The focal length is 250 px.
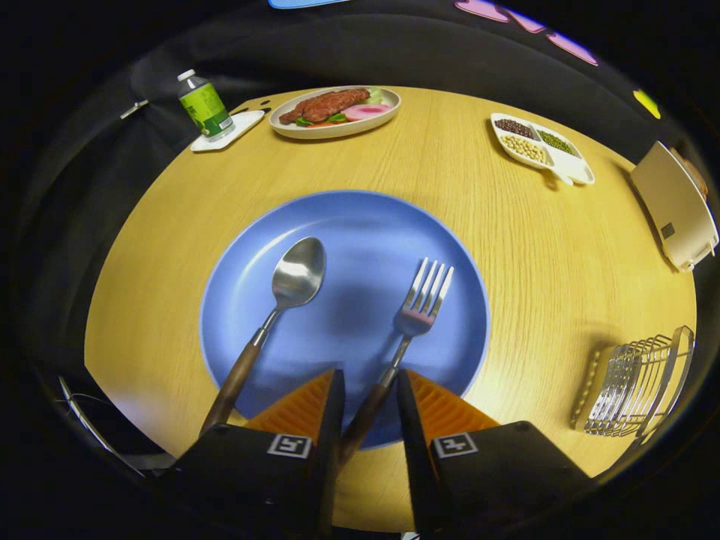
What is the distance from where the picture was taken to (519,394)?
0.130 m

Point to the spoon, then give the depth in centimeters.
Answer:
(274, 314), 16.7 centimeters

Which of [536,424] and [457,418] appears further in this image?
[536,424]

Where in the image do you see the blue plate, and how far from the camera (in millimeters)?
(353, 218), 200 millimeters

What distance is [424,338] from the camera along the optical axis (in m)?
0.155

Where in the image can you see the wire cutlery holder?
(634, 385)

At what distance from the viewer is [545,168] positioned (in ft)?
0.692

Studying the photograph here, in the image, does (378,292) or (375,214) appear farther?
(375,214)

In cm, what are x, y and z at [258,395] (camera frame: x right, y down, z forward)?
(-7.4, 10.1, 14.3)

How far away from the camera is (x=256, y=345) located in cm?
14.4

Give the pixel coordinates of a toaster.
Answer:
(675, 205)

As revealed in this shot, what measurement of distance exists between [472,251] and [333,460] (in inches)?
7.36

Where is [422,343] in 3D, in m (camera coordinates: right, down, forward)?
(0.042, 0.056, 0.154)

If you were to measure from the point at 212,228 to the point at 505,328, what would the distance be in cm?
30.1

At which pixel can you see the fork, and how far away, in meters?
[414, 323], 0.158 meters

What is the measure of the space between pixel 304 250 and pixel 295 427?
0.475 ft

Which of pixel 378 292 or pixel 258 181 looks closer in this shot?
pixel 378 292

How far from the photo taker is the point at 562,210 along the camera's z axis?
19.3cm

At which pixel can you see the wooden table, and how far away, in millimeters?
[547, 256], 173 millimeters

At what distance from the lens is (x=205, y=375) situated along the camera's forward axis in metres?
0.166

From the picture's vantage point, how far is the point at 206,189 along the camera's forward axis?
273 millimetres

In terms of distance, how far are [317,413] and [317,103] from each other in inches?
16.69

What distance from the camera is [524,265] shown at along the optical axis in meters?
0.173
